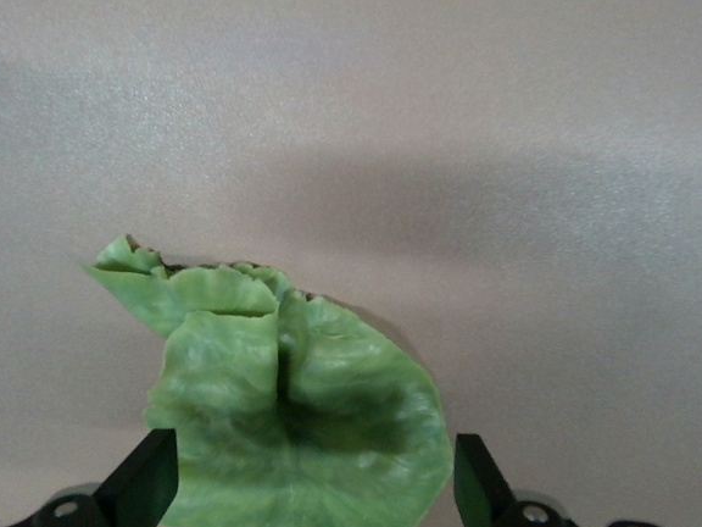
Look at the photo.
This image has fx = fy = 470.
Question: How far is it from the spot at pixel (x=401, y=312) over to the lettuce at (x=300, y=420)?
Answer: Straight-line distance, the spot at pixel (x=401, y=312) to the lettuce at (x=300, y=420): 5.3 cm.

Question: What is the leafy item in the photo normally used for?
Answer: Eating, such as in salads

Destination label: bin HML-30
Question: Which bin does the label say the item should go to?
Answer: Bin HML-30

Question: How far off is the spot at pixel (x=599, y=250) from whoever took this picture?
Answer: The range from the camera to the spot at pixel (x=599, y=250) is 16.6 cm.

Question: Would you say the spot at pixel (x=401, y=312) sits under 40 cm away from the camera?
Answer: yes

Question: Which of these two is further from the camera: the lettuce at (x=300, y=420), the spot at pixel (x=99, y=523)?
Answer: In this photo, of the lettuce at (x=300, y=420) and the spot at pixel (x=99, y=523), the more distant one is the lettuce at (x=300, y=420).

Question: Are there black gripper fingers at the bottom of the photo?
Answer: Yes, there are two

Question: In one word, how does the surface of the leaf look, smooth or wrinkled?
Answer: Wrinkled

